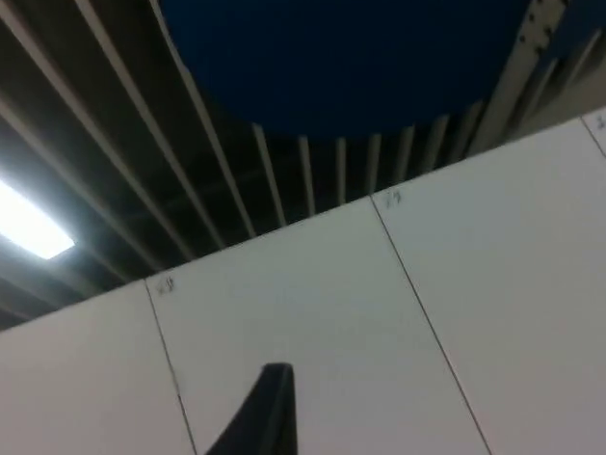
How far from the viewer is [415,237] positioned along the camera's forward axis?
0.958m

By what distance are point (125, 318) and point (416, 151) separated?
8.191 feet

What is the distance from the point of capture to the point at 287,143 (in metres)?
2.630

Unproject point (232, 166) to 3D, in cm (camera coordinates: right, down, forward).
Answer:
(-31.3, -27.2, 263.5)

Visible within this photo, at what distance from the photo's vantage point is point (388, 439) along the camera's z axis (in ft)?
2.765

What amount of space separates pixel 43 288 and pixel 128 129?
3.922 ft

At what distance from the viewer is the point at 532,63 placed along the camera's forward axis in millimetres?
2384

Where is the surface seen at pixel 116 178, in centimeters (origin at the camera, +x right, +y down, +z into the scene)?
(-76.4, -19.9, 243.8)

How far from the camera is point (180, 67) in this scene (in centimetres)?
188.8

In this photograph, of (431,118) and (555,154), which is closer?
(555,154)

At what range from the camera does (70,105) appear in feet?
5.905

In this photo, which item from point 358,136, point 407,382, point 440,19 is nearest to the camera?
point 407,382

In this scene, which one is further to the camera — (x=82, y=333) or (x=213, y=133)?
(x=213, y=133)

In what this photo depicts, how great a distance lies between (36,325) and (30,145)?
1.136 meters

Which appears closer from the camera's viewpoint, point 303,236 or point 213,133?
point 303,236

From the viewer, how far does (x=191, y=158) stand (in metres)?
2.475

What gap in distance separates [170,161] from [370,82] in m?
0.818

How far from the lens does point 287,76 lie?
2.074m

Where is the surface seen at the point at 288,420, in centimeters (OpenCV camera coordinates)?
(-0.3, 4.4, 13.5)

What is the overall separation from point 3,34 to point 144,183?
906 millimetres

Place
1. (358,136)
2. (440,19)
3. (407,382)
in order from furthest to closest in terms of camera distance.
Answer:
(358,136), (440,19), (407,382)

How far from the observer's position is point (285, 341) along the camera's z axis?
905 mm

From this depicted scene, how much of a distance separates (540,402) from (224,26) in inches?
54.87
